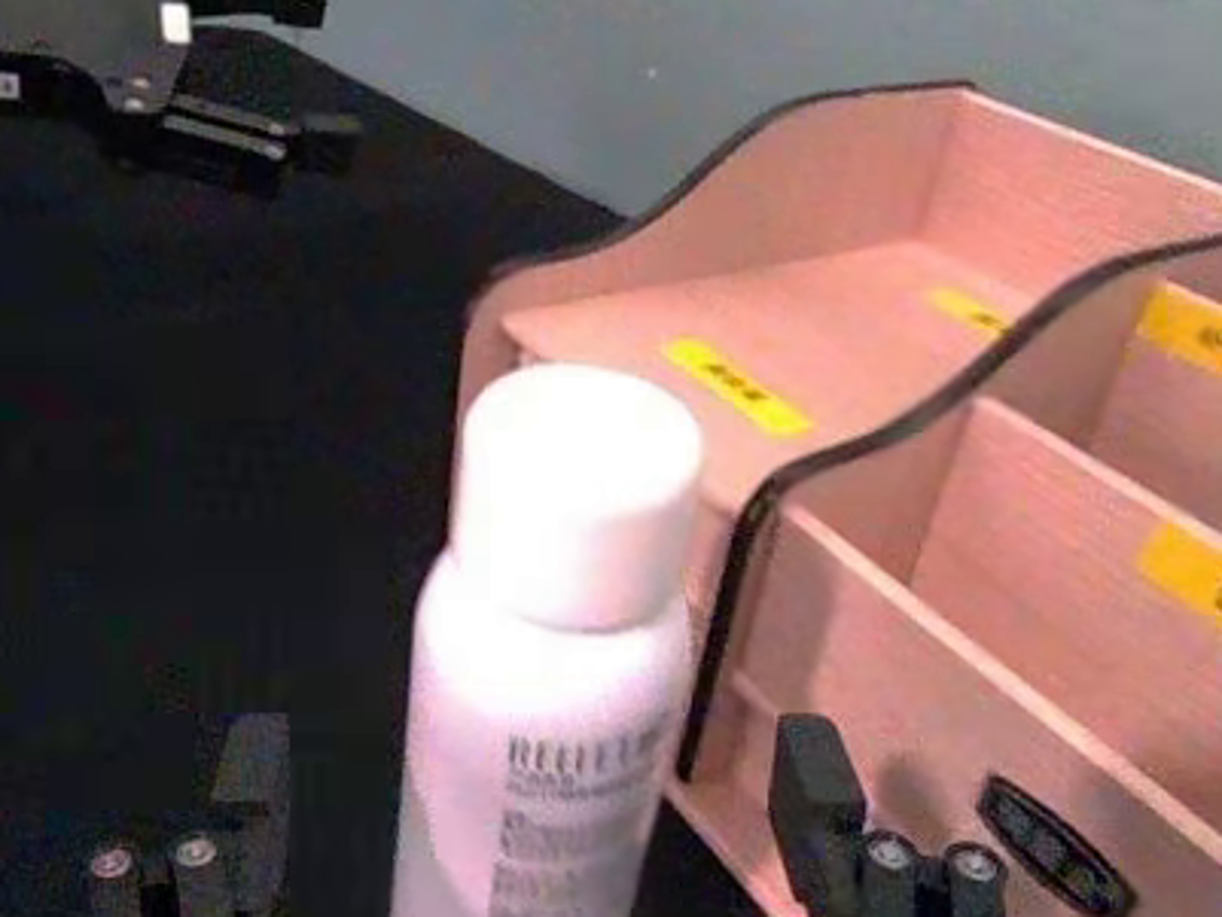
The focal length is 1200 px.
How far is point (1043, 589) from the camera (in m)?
0.268
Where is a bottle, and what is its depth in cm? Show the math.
Position in the image: (547, 650)
Opposite edges: (412, 681), (686, 702)
Size in pixels = √((686 − 412)² + (702 − 681)²) = 275 px
Actual size ≈ 4.2 cm
Distance from the camera = focal length × actual size / size in pixels = 1200 × 4.2 / 275 = 18.3 cm
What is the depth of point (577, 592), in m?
0.168
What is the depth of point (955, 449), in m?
0.281
